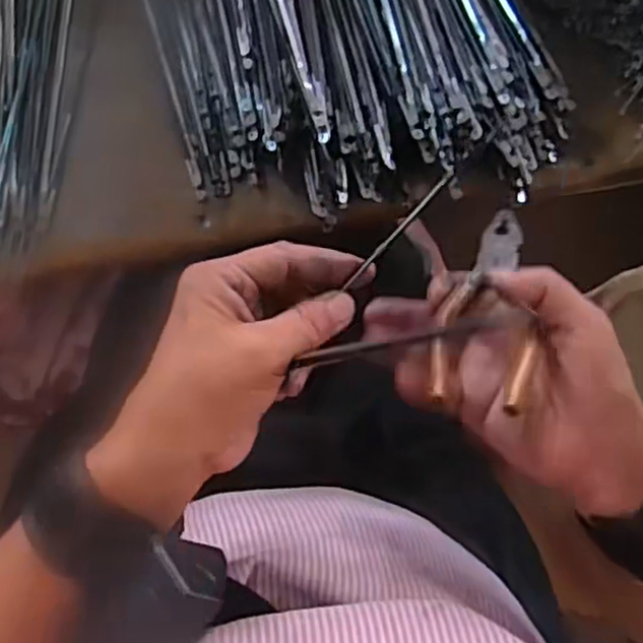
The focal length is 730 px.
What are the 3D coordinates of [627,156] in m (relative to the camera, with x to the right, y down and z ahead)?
(0.202, -0.111, 0.477)

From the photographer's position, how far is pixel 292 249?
0.333m

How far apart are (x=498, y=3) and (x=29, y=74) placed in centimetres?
30.1

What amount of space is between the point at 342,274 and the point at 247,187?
14.9 centimetres

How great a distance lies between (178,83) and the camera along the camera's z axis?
1.500 feet

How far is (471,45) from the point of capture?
432 millimetres

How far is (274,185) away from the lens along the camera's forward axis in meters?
0.461

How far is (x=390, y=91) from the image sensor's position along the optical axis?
42.3 cm

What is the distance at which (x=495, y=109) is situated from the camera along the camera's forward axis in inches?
16.98

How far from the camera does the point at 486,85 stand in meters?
0.429

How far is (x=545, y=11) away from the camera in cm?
47.6

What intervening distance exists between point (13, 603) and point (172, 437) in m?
0.096

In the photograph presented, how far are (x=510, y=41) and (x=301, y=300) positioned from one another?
233 millimetres

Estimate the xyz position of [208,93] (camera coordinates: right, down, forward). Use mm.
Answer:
(-71, -146, 452)

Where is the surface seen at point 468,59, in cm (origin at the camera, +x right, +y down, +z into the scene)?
(8.9, -16.0, 43.0)

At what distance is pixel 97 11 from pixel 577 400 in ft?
1.261

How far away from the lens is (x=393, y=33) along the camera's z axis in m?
0.424
